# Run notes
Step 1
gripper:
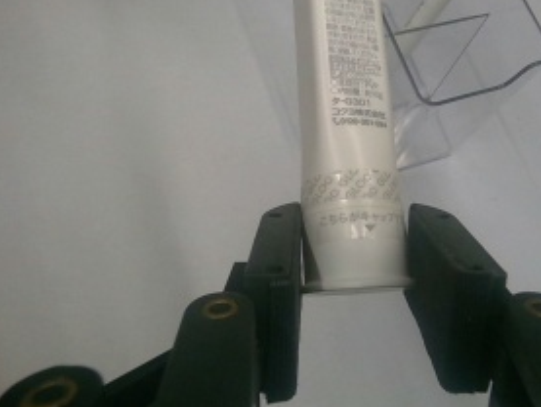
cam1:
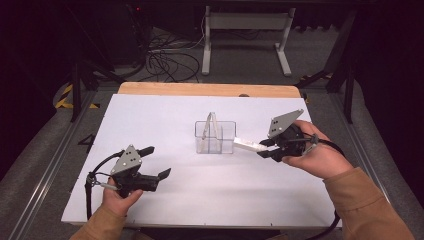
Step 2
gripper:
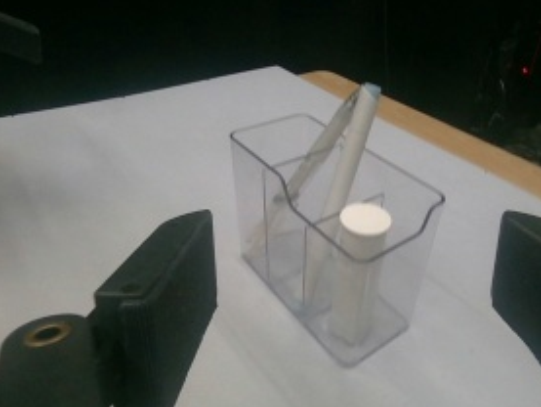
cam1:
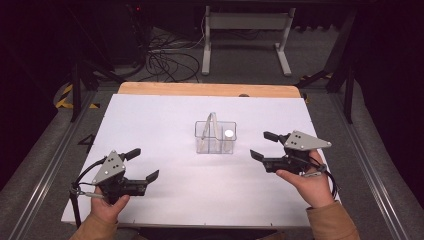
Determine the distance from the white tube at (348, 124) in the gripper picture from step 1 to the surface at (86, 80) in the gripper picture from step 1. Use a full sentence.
The segment joining the white tube at (348, 124) in the gripper picture from step 1 and the surface at (86, 80) in the gripper picture from step 1 has a length of 239 mm.

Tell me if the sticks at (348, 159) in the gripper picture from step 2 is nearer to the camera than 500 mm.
yes

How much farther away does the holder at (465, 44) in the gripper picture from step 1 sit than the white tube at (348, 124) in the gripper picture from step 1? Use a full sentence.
Depth-wise, the holder at (465, 44) in the gripper picture from step 1 exceeds the white tube at (348, 124) in the gripper picture from step 1 by 134 mm.

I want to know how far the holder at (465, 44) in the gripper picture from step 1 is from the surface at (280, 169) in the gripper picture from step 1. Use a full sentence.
distance from the holder at (465, 44) in the gripper picture from step 1 to the surface at (280, 169) in the gripper picture from step 1 is roughly 125 mm

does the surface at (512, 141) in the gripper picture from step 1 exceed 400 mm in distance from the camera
no

